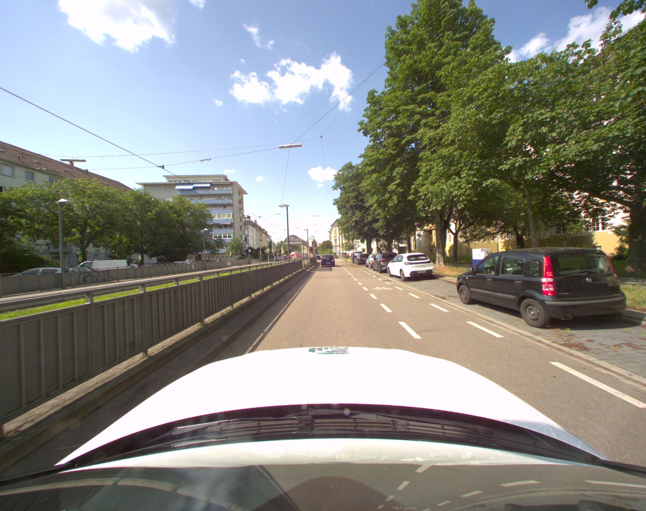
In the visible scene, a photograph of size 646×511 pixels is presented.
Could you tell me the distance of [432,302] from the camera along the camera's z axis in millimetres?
7684

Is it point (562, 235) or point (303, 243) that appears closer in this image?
point (303, 243)

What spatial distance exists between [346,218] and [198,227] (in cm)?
2886

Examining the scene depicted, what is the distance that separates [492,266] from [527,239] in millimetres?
35833

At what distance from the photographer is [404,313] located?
6284mm

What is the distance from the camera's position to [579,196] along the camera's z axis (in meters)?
14.5

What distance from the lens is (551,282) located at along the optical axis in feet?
15.0

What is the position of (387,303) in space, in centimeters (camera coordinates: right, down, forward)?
(198, 145, 758)

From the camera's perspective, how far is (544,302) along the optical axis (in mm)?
4527

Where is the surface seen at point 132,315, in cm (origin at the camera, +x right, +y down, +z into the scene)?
(-234, 73, 306)

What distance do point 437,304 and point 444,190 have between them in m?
4.57

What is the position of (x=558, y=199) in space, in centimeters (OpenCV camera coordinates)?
(1428, -337, 1481)

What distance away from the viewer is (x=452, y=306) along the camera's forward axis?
7033mm

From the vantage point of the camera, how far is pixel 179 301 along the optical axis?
3936mm

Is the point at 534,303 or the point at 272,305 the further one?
the point at 272,305

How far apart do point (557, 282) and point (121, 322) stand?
686 cm

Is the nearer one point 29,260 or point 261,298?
point 261,298

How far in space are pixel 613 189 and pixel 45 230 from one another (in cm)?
4116

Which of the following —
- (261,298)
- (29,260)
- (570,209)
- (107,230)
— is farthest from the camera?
(107,230)

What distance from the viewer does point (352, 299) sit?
27.6 feet

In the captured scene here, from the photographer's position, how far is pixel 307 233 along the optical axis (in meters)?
31.3

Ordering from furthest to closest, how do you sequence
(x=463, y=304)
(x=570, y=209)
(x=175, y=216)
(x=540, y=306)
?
1. (x=175, y=216)
2. (x=570, y=209)
3. (x=463, y=304)
4. (x=540, y=306)

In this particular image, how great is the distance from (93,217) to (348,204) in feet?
87.2
